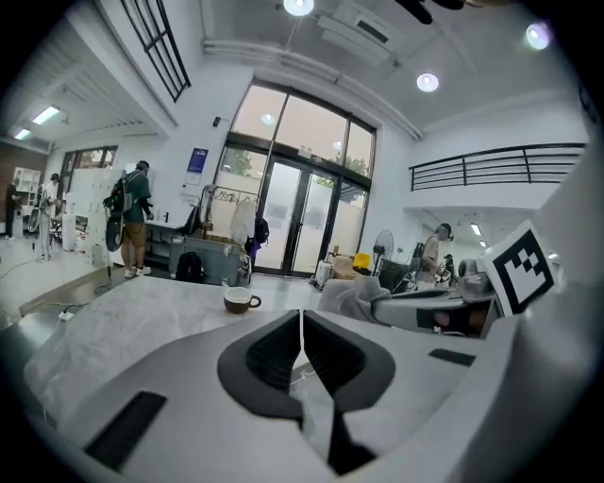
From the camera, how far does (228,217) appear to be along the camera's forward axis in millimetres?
2404

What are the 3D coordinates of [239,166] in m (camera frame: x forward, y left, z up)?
(2.450, 1.172, 1.454)

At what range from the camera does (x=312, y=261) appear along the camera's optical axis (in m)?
3.15

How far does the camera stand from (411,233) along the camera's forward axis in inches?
144.39

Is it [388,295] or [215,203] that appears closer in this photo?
[388,295]

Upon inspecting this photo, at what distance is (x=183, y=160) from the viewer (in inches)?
73.46

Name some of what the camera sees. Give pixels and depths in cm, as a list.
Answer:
- cloth (355, 300): 16.8 cm

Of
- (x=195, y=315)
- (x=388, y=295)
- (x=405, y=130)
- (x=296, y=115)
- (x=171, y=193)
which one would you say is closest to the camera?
(x=388, y=295)

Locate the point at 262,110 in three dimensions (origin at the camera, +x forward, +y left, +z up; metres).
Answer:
(2.369, 0.796, 2.807)

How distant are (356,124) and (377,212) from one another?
2.53m

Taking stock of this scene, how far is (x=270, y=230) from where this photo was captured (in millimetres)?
2811

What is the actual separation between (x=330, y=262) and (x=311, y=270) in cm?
58.7

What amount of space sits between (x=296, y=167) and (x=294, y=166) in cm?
4.5

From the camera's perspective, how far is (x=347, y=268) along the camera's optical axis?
2926 mm

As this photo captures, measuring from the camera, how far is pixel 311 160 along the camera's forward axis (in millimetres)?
2802

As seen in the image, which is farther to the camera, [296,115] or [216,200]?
[296,115]

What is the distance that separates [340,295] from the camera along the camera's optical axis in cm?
18.0

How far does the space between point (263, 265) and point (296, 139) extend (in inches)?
109.95
